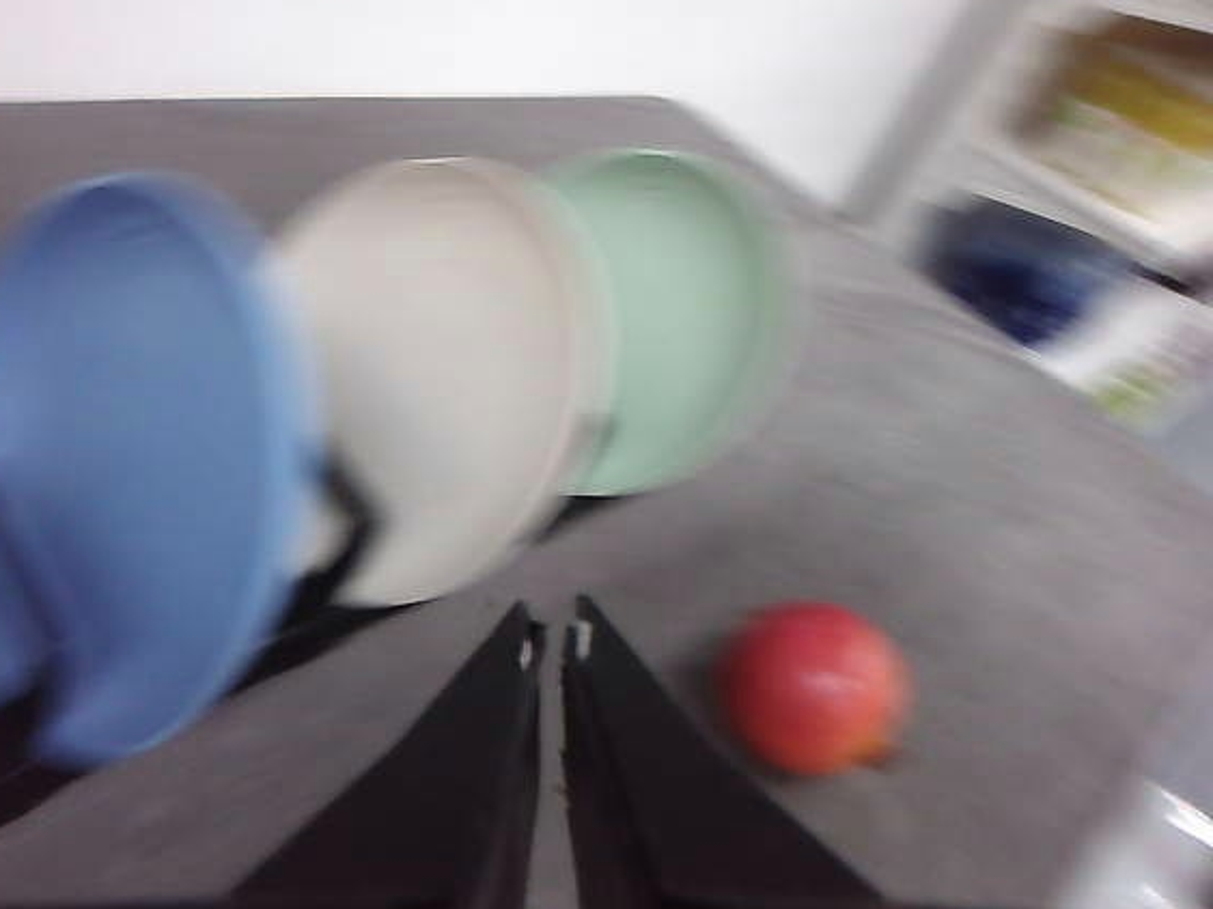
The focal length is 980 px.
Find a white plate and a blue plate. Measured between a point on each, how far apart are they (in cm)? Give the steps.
White plate: at (444, 283), depth: about 47.3 cm
Blue plate: at (119, 429), depth: about 38.3 cm
Difference across the image: about 13.5 cm
Depth difference = 47.3 - 38.3 = 9.0 cm
Total distance = sqrt(difference across the image^2 + depth difference^2) = sqrt(13.5^2 + 9.0^2) = 16.2 cm
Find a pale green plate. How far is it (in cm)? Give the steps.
Location: (692, 257)
Edges: (667, 154), (691, 471)
Size in pixels = sqrt((691 - 667)^2 + (471 - 154)^2) = 318 px
Physical size: about 18.7 cm
Depth = focal length * physical size / size in pixels = 980 * 18.7 / 318 = 57.6 cm
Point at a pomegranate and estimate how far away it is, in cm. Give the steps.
Location: (817, 681)
Edges: (817, 604), (817, 774)
Size in pixels = 774 - 604 = 170 px
Physical size: about 7.7 cm
Depth = focal length * physical size / size in pixels = 980 * 7.7 / 170 = 44.4 cm
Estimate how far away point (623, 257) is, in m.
0.585
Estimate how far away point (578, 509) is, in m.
0.576
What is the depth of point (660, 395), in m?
0.553
